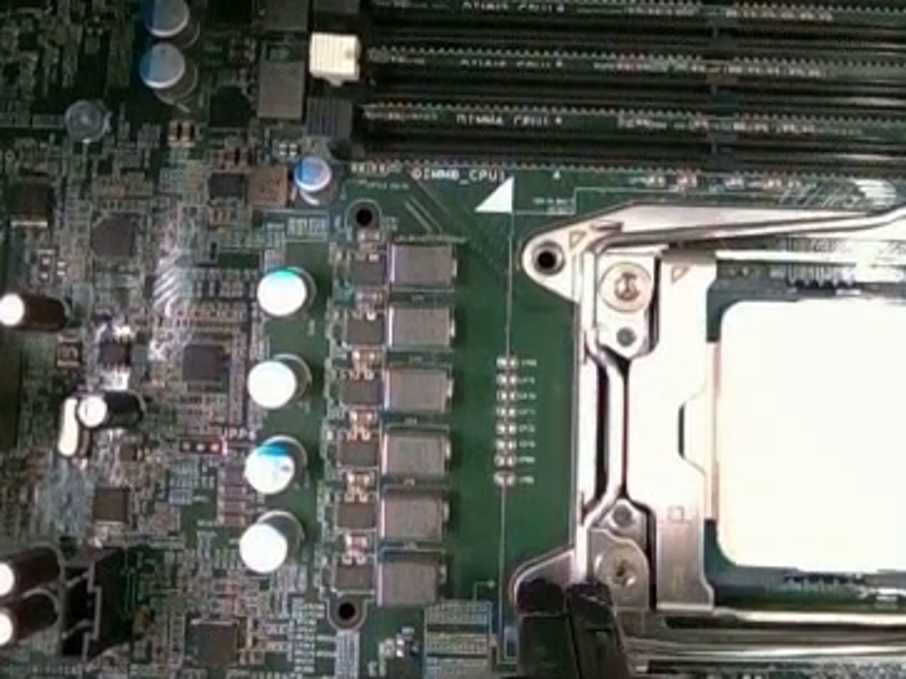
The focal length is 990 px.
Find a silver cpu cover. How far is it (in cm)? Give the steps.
Position in the image: (827, 415)
Endpoints: (822, 213), (822, 655)
Span in pixels = 655 - 213 = 442 px
Actual span ≈ 7.3 cm
Depth = focal length · actual span / span in pixels = 990 · 7.3 / 442 = 16.4 cm
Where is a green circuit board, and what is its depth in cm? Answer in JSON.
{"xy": [151, 223], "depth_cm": 17.2}
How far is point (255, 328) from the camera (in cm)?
16.9
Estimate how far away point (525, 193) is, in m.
0.17
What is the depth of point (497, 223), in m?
0.17
